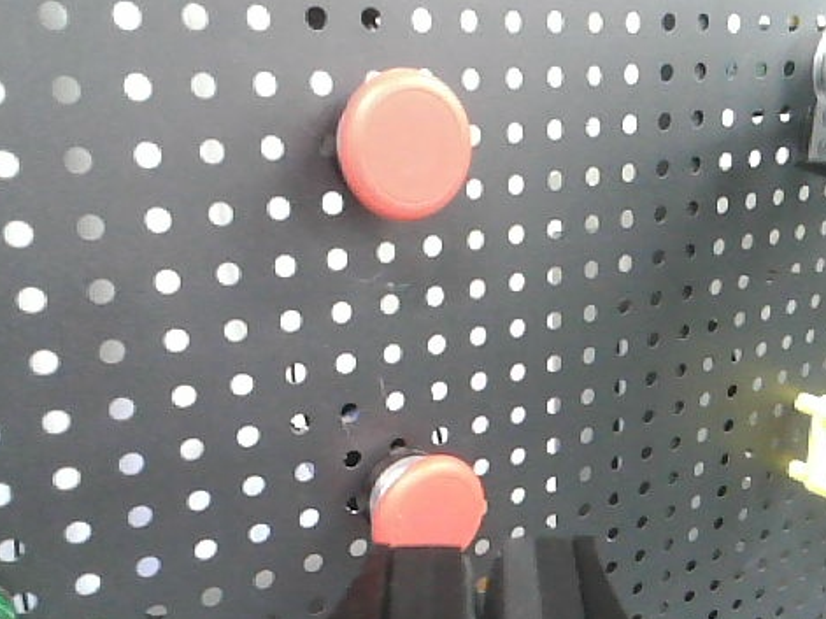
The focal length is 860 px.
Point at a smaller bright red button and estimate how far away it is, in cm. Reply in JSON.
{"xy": [404, 141], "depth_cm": 23.1}
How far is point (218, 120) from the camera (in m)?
0.222
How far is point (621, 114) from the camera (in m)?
0.291
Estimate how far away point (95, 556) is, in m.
0.236
